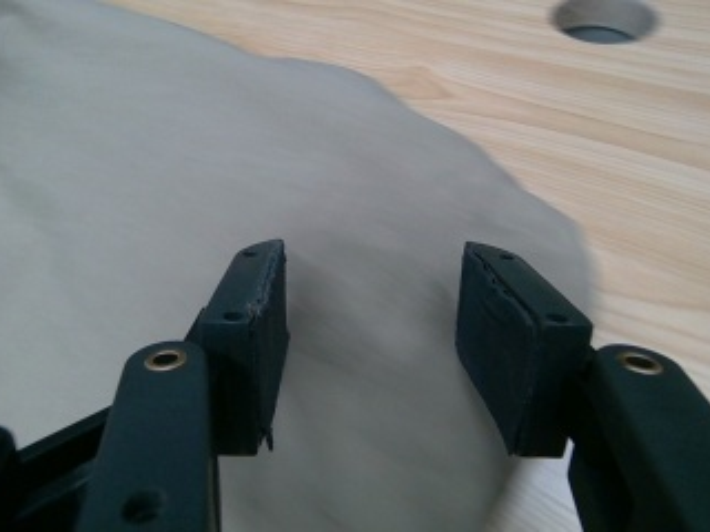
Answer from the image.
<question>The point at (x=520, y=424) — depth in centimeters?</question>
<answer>7.9cm.</answer>
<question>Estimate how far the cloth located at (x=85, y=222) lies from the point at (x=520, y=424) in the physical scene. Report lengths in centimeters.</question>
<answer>18.0cm.</answer>
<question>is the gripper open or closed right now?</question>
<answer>the gripper is open, with a clear gap between its two fingers.</answer>
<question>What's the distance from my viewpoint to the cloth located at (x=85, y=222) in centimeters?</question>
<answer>18.9cm.</answer>
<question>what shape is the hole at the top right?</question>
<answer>round</answer>
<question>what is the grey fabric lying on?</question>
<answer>a light wooden surface</answer>
